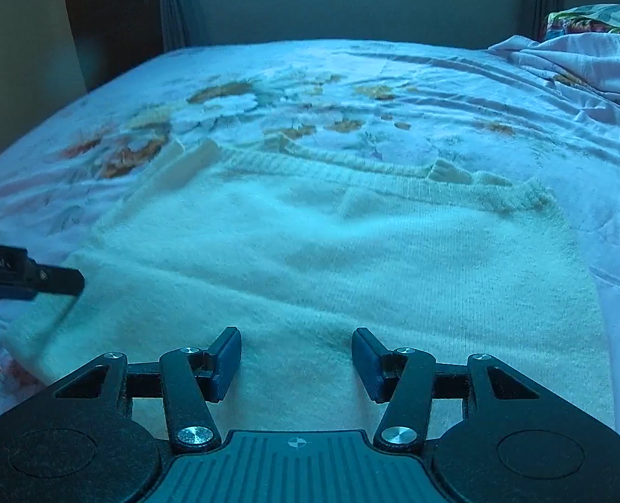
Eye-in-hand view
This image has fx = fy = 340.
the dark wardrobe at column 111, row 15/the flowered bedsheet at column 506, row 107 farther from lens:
dark wardrobe
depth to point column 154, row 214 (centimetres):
27.3
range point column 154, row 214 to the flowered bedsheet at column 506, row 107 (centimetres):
50.3
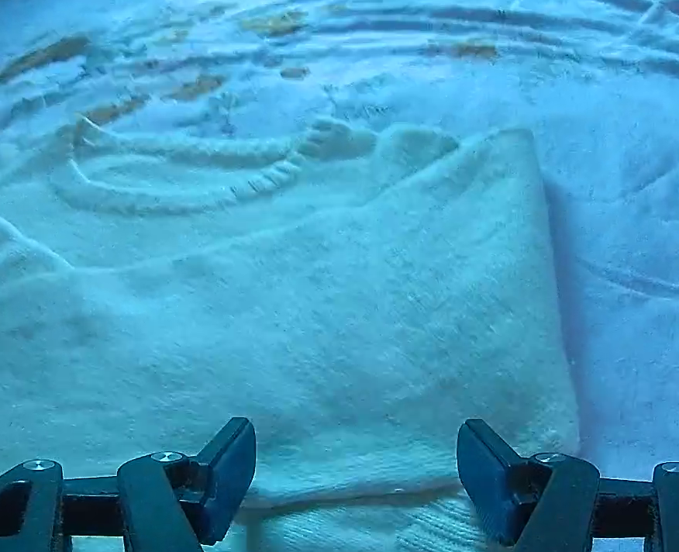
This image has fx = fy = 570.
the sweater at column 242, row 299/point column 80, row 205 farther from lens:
point column 80, row 205
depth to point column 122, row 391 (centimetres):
18.6
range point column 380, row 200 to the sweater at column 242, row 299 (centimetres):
8.1
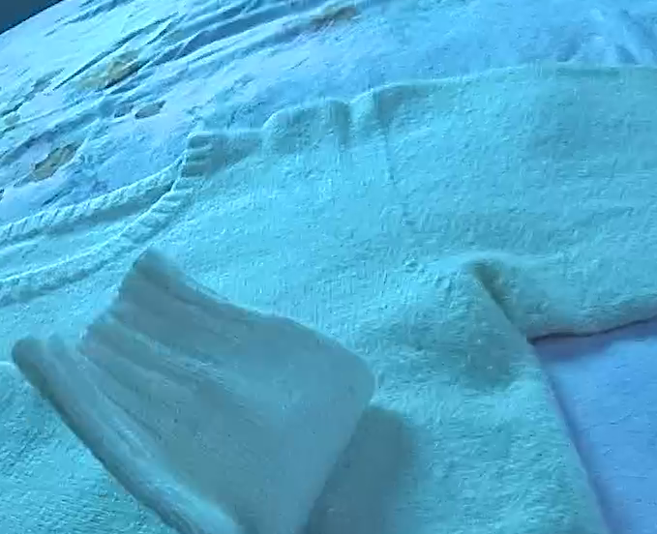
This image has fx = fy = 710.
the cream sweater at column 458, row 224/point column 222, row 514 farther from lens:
cream sweater at column 458, row 224
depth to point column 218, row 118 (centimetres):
39.0
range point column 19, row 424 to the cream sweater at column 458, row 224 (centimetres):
15.8
